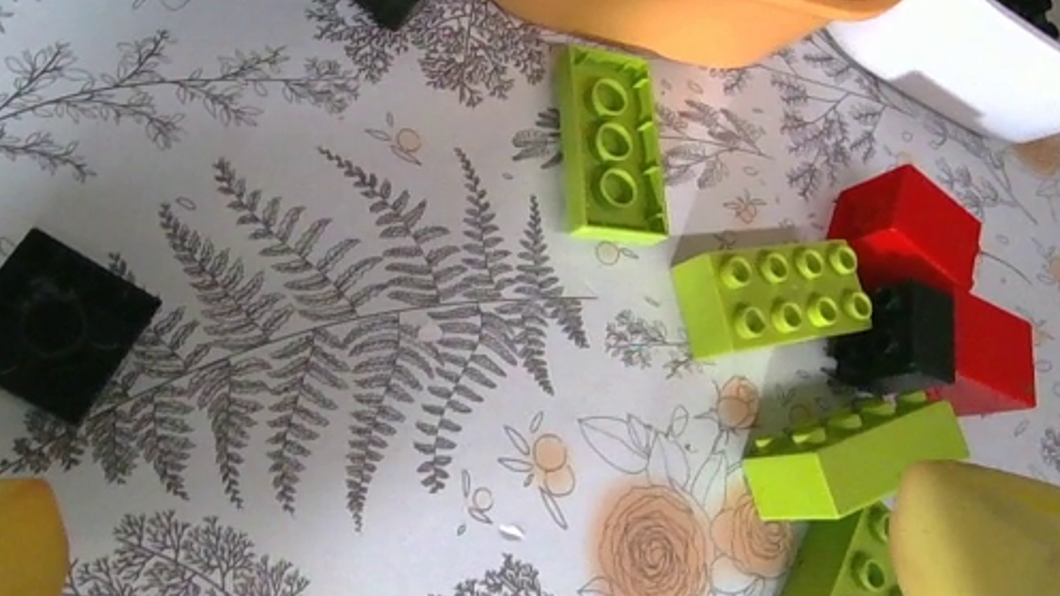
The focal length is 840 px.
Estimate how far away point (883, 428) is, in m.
0.25
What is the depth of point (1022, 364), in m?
0.28
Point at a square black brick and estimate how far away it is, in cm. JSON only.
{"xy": [56, 323], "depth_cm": 17.5}
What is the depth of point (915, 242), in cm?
28.2
